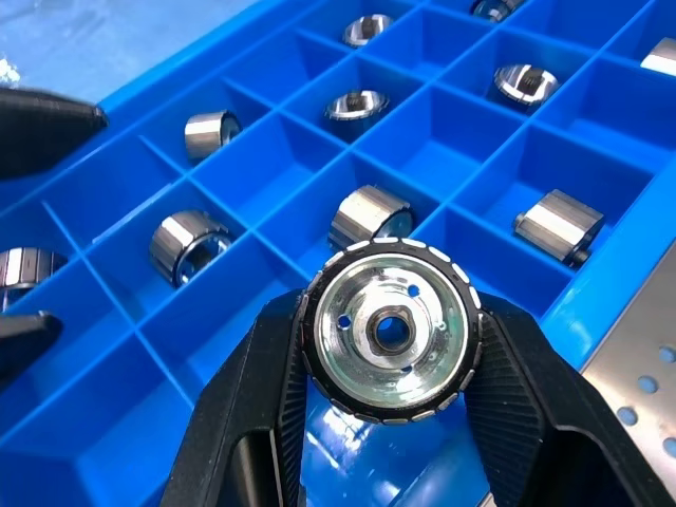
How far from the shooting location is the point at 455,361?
0.078 meters

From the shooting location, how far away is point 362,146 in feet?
0.611

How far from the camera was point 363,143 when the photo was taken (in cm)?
18.6

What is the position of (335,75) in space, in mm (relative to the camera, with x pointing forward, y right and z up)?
(218, 2, 93)

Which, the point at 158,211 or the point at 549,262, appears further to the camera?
the point at 158,211

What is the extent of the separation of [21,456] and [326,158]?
0.545 feet

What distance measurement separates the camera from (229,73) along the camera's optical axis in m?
0.225

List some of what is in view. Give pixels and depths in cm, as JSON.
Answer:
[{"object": "roller", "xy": [390, 331], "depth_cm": 8.5}]

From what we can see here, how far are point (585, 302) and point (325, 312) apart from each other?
7.8 cm

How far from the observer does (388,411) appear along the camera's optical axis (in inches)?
3.08

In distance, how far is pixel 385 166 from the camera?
6.91 inches

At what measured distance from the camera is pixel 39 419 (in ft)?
0.455

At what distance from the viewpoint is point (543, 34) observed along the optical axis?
0.236 metres

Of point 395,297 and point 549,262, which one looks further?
point 549,262

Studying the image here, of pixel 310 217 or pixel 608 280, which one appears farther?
pixel 310 217

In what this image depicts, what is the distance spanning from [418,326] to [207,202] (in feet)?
0.428

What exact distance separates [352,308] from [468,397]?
0.030 m

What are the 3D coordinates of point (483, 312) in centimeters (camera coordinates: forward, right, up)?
(8.0, 2.9, -1.1)
